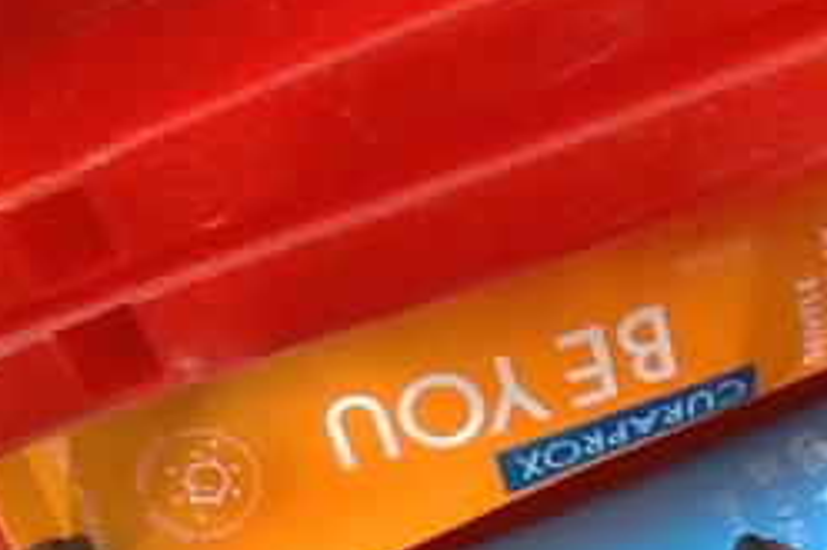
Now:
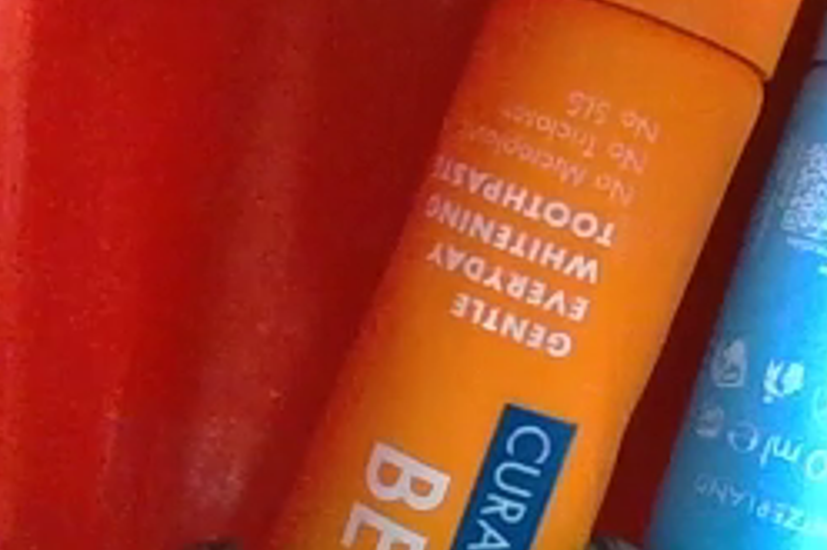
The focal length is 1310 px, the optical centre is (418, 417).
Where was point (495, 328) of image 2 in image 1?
moved
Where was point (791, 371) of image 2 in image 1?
moved
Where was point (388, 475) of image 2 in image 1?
moved
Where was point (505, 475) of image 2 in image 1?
moved
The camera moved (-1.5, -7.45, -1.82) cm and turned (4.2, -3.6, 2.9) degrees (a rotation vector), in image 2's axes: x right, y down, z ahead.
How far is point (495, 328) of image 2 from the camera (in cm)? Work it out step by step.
In image 1: it moved, so can't triangulate
Depth by eye ~ 13.1 cm
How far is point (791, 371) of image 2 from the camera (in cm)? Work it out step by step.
In image 1: it moved, so can't triangulate
Depth by eye ~ 13.6 cm
